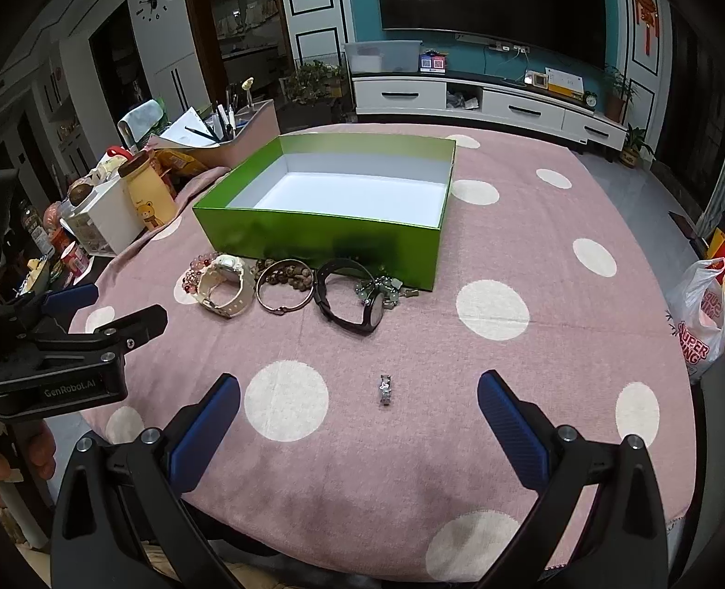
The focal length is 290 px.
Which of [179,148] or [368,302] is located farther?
[179,148]

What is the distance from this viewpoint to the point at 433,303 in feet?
0.84

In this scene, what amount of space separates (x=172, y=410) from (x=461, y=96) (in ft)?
6.81

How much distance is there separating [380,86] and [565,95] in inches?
54.40

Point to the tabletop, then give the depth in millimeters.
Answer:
(526, 252), 285 millimeters

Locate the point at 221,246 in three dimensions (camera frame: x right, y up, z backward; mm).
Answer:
(-175, 60, -318)

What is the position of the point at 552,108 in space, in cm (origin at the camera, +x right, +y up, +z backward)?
(125.5, 121.5, -125.1)

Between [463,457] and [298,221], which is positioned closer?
[463,457]

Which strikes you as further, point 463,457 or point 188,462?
point 463,457

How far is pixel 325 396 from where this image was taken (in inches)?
8.28

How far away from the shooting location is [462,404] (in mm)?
195

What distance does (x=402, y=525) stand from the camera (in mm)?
143

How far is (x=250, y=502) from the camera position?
157mm

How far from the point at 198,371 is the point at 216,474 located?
3.95 inches

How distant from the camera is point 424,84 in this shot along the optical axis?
1398mm

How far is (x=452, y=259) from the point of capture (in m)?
0.29

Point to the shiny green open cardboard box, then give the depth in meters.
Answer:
[318, 233], 0.251 meters

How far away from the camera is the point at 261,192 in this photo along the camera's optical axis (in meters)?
0.39

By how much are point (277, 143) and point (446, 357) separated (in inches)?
15.48
